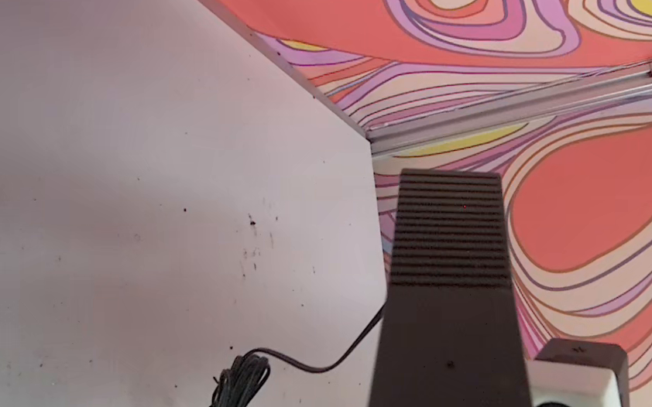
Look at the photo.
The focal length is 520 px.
* **the spot at pixel 342,95 camera range:** 682 mm.
* **the spot at pixel 239,171 depth from viewpoint:** 436 mm.
* **Distance (the spot at pixel 254,92, the spot at pixel 239,171):** 78 mm.
* **the spot at pixel 296,264 depth from viewpoint:** 491 mm.
* **the spot at pixel 254,92 compared to the spot at pixel 36,371, nearer:** The spot at pixel 36,371.
* **the spot at pixel 81,196 z-depth:** 303 mm.
* **viewer distance to the spot at pixel 571,309:** 639 mm.
